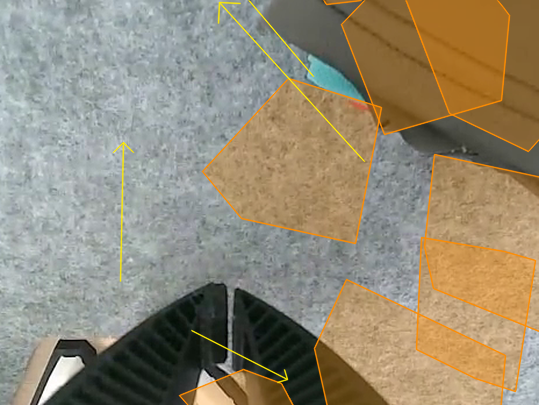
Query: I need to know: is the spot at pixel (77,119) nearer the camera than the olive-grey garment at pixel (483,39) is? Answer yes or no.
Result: no
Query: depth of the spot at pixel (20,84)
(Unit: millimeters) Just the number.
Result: 193
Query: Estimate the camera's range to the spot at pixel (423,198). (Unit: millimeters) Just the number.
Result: 207
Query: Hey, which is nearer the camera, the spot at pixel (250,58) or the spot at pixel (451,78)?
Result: spot at pixel (451,78)
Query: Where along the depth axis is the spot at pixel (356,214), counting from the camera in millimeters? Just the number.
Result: 211
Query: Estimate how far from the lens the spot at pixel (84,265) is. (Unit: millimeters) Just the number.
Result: 226
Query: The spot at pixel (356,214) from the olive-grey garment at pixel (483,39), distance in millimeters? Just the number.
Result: 96
